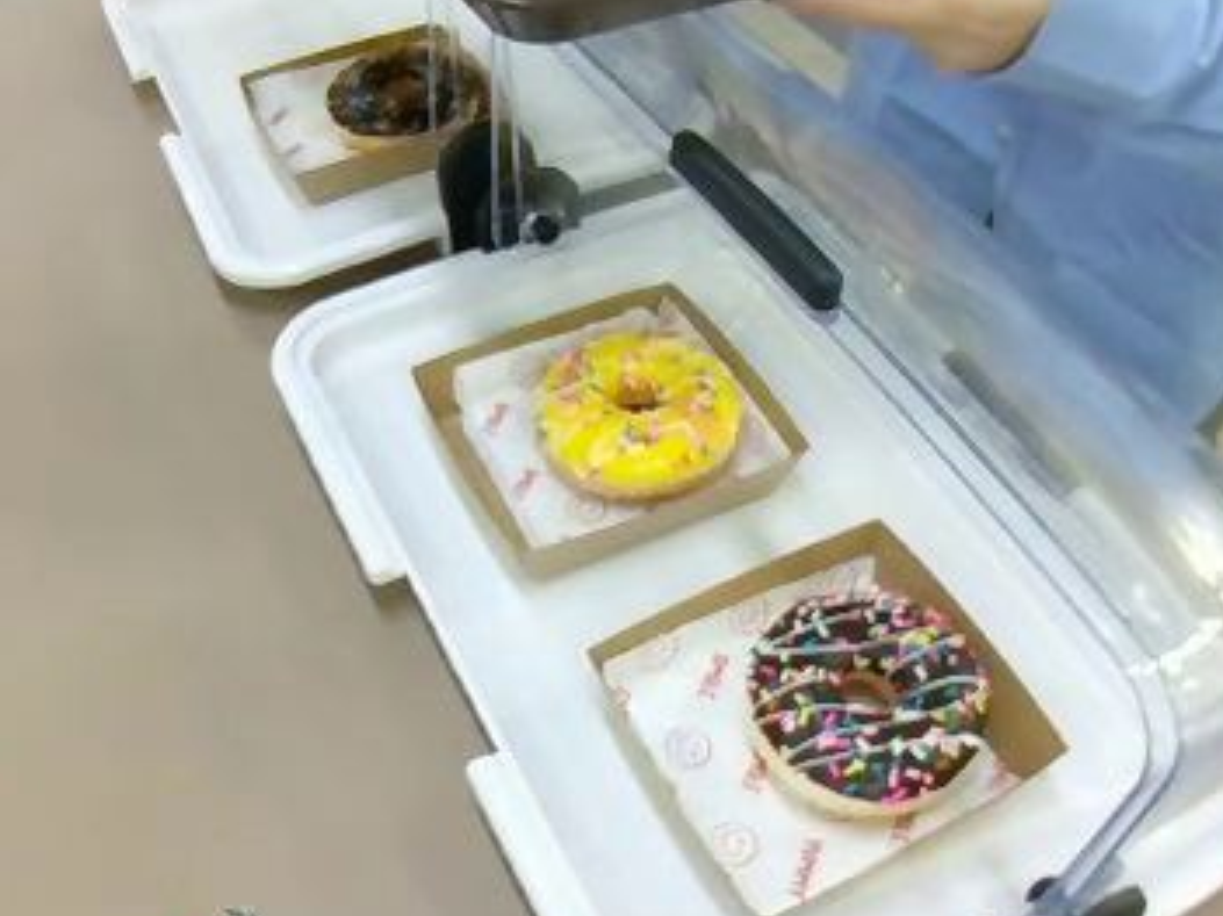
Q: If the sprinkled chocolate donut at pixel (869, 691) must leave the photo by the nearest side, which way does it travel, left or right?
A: right
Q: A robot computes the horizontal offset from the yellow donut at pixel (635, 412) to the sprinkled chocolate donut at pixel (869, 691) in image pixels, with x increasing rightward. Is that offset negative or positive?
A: positive
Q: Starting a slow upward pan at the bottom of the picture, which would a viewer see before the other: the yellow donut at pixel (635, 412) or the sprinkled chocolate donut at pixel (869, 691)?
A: the sprinkled chocolate donut
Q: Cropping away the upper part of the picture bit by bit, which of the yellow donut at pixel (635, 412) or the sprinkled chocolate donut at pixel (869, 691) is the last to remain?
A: the sprinkled chocolate donut
